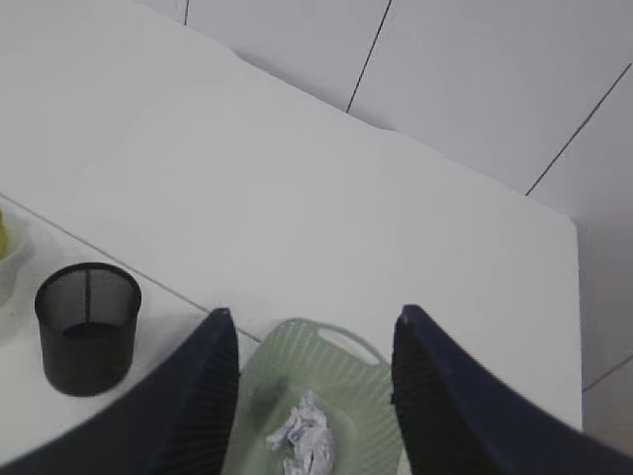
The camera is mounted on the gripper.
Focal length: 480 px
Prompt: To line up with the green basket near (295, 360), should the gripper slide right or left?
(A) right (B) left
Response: B

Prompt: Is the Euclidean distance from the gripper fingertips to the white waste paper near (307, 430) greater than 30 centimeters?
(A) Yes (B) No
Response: A

